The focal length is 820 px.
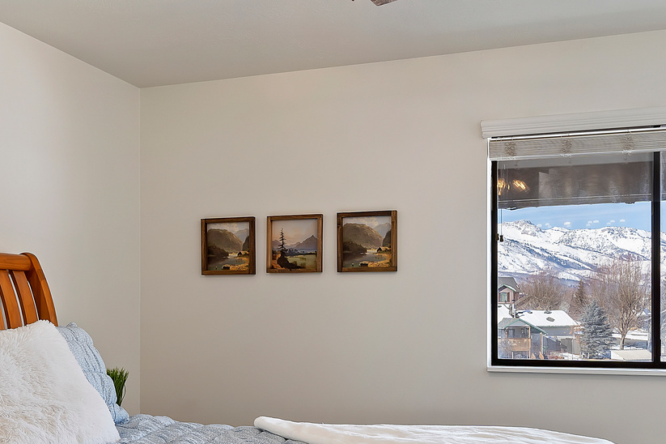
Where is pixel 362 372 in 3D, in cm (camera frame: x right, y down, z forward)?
(15, 81, 435)

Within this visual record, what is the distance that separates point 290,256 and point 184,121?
3.36 feet

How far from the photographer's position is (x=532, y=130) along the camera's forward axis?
419cm

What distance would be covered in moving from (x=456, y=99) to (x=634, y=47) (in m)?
0.85

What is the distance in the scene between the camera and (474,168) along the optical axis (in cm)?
430

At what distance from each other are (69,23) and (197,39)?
61 centimetres

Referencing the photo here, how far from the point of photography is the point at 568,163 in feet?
14.0

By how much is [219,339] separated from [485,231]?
158 cm

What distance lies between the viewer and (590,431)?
3.99 metres

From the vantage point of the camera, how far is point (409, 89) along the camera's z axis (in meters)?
4.42

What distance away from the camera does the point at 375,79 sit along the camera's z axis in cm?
448

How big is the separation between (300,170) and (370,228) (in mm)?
520

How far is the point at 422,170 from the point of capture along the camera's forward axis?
4.37 metres

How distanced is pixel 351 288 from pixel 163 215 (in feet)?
3.99

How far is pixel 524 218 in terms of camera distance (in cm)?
432

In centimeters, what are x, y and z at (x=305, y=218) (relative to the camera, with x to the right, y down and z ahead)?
(-16, -1, 453)

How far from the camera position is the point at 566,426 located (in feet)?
13.2

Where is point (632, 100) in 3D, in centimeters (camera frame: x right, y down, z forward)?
(140, -56, 410)
